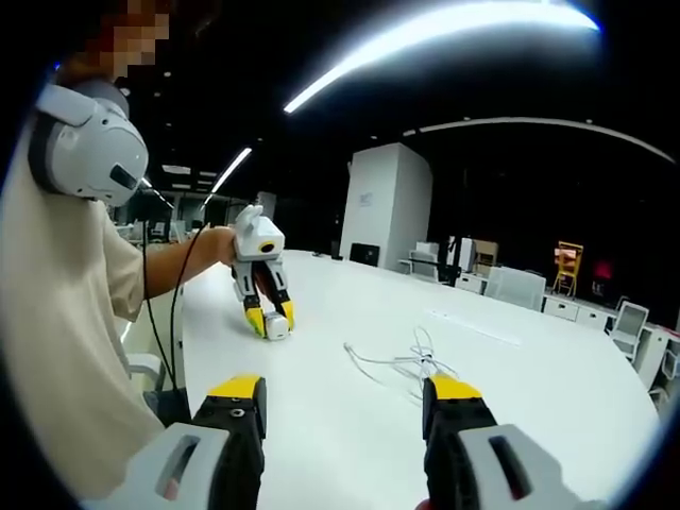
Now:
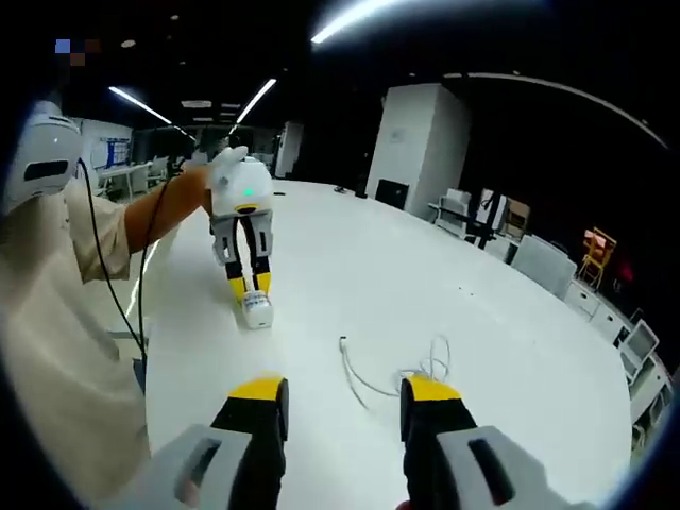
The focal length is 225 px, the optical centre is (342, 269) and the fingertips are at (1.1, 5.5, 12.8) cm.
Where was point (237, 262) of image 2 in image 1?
[255, 296]
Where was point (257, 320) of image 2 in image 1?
[276, 332]
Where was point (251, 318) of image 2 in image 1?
[271, 331]
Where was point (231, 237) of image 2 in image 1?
[250, 276]
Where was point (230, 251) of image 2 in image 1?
[249, 286]
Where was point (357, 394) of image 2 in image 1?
[366, 372]
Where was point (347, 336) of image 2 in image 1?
[350, 341]
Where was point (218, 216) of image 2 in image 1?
[244, 256]
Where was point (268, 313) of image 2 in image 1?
[285, 326]
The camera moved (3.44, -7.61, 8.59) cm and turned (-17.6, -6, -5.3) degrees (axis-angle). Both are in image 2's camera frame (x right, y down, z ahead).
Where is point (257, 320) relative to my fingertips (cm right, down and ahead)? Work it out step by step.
In image 1: (276, 332)
Lens distortion: small
With the camera's turn undone = (276, 332) rotated by (17.6, 6, 5.3) degrees = (301, 256)
Parallax in y = 256 - 320 = -64 px
Pixels from centre = 256 - 269 = -13 px
Depth = (focal length * move down - pixels from centre * move ahead) / parallax = (225 * (-7.61) - (-13) * 8.59) / (-64) = (-1712.25 - (-111.67)) / (-64) = -1600.58 / (-64) = 25.0 cm
Right of the camera: about -10.1 cm
Down from the camera: about 6.0 cm
Offset = (right, down, depth) - fingertips = (-10.1, 6.0, 25.0) - (1.1, 5.5, 12.8) = (-11.2, 0.5, 12.2) cm
If I closed now, would that point be between the fingertips? no
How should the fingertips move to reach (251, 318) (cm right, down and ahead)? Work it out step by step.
In image 1: (271, 331)
Lens distortion: small
With the camera's turn undone = (271, 331) rotated by (17.6, 6, 5.3) degrees = (296, 254)
Parallax in y = 254 - 318 = -64 px
Pixels from centre = 254 - 269 = -15 px
Depth = (focal length * move down - pixels from centre * move ahead) / parallax = (225 * (-7.61) - (-15) * 8.59) / (-64) = (-1712.25 - (-128.85)) / (-64) = -1583.4 / (-64) = 24.7 cm
Right of the camera: about -10.8 cm
Down from the camera: about 5.8 cm
Offset = (right, down, depth) - fingertips = (-10.8, 5.8, 24.7) - (1.1, 5.5, 12.8) = (-11.9, 0.3, 11.9) cm
If I closed now, would that point be between the fingertips? no
